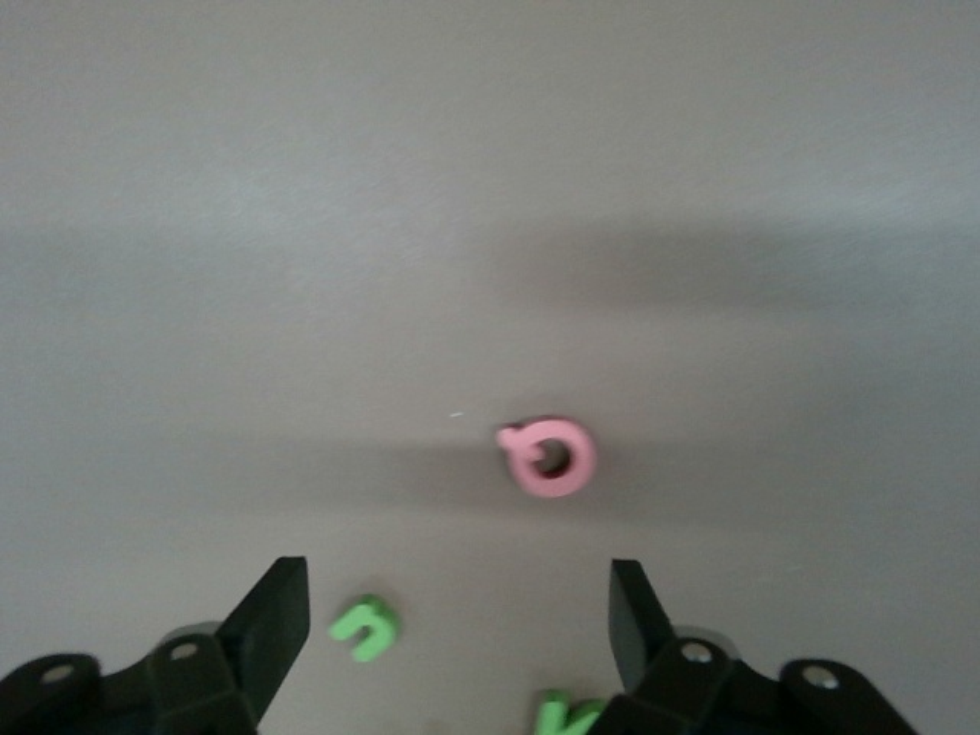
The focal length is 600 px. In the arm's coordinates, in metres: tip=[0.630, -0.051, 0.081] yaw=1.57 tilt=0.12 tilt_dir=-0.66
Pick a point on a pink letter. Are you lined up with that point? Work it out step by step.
Pink letter: pixel (548, 458)
Where the gripper would land: (485, 484)
Gap right in the picture ~ 0.026 m
Gap up in the picture ~ 0.012 m
Picture right, in the arm's axes = (cos(yaw), sin(yaw)) = (cos(1.57), sin(1.57)) = (0.001, 1.000)
Picture up, in the arm's axes = (-sin(yaw), cos(yaw)) = (-1.000, 0.001)
Move = gap right * picture right + gap up * picture up = 0.026 * (0.001, 1.000) + 0.012 * (-1.000, 0.001) = (-0.012, 0.026) m
New position = tip + move = (0.630, -0.051) + (-0.012, 0.026) = (0.618, -0.025) m
Length of the move = sqrt((-0.012)**2 + 0.026**2) = 0.029 m
Lined up (within 0.02 m)? 0.029 >= 0.02, so no
